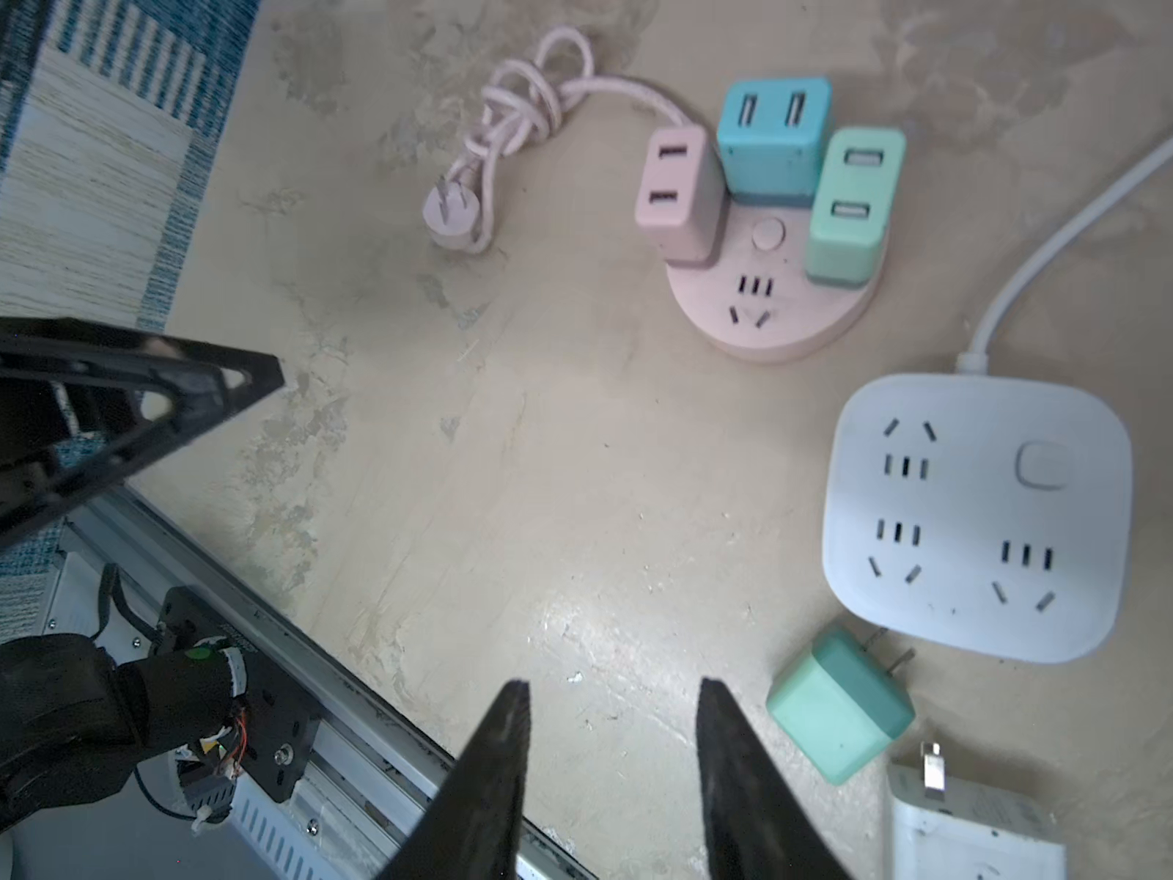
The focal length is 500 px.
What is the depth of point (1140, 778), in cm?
18.7
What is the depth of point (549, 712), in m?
0.285
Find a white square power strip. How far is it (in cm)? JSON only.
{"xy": [976, 518], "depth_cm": 18.9}
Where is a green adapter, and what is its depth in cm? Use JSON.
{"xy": [851, 206], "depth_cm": 17.6}
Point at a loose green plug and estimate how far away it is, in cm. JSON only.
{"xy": [840, 705], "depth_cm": 20.4}
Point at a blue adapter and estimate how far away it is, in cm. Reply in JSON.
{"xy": [774, 138], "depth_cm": 18.8}
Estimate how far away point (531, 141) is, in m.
0.326
